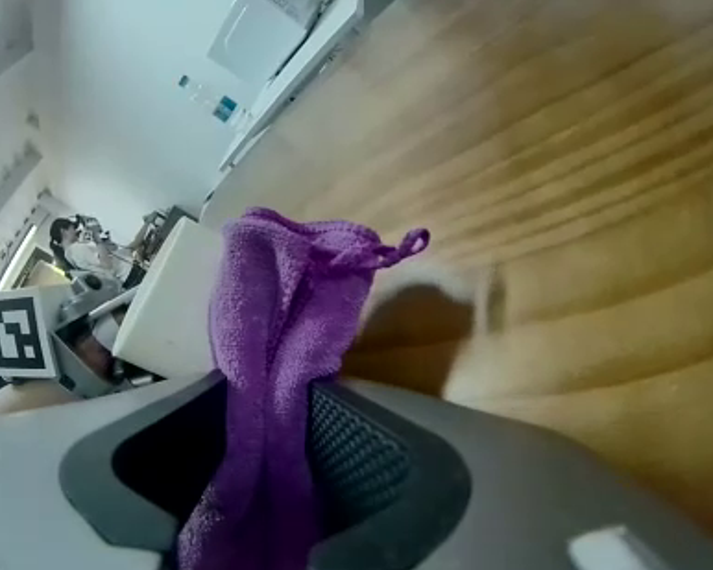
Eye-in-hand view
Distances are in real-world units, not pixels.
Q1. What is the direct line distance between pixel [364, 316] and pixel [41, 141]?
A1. ~4.477m

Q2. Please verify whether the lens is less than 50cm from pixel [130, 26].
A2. no

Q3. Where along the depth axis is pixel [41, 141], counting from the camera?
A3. ~1.714m

